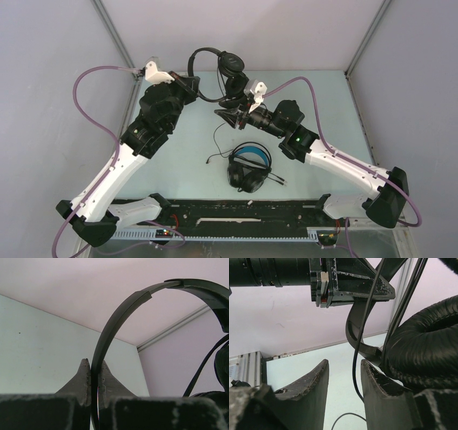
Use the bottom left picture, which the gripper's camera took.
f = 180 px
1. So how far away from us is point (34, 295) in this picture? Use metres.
Approximately 0.623 metres.
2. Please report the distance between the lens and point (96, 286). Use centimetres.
Maybe 64.9 centimetres.
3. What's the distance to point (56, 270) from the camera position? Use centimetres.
Roughly 56.1 centimetres from the viewpoint.
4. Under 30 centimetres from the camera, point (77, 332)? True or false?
False.
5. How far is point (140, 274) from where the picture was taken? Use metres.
I'd estimate 0.641 metres.
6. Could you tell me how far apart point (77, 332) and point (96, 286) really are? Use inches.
I get 8.8 inches.
